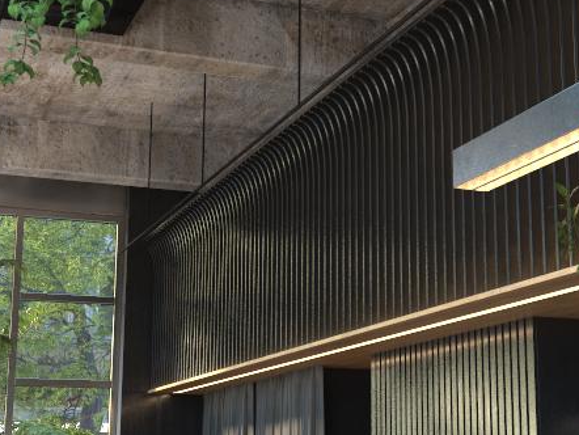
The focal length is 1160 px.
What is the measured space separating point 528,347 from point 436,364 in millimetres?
1027

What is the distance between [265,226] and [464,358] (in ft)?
7.85

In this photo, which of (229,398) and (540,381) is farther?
(229,398)

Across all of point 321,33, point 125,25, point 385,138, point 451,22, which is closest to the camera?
point 451,22

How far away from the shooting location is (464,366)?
256 inches

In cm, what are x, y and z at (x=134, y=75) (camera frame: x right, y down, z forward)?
(-126, -116, 961)

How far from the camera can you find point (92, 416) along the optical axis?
11.3 meters

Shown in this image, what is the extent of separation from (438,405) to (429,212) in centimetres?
139

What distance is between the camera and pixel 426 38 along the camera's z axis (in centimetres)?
606

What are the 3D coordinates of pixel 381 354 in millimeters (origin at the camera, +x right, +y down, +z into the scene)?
(606, 895, 7575)

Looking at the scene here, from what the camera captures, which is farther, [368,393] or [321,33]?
[368,393]

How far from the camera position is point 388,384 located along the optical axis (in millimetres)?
7443

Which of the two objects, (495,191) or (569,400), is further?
(569,400)

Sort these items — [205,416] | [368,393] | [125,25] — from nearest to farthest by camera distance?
[125,25] < [368,393] < [205,416]

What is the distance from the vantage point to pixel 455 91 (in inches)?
229

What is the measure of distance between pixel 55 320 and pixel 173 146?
203 centimetres

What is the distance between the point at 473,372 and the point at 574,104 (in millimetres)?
2988

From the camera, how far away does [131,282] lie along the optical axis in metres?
11.5

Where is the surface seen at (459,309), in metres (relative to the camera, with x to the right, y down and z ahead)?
(0.83, 0.45, 5.65)

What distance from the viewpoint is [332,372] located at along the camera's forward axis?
28.5 ft

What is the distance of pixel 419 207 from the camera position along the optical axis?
6.07 meters

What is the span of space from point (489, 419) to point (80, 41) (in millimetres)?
3558

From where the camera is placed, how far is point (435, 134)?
596cm
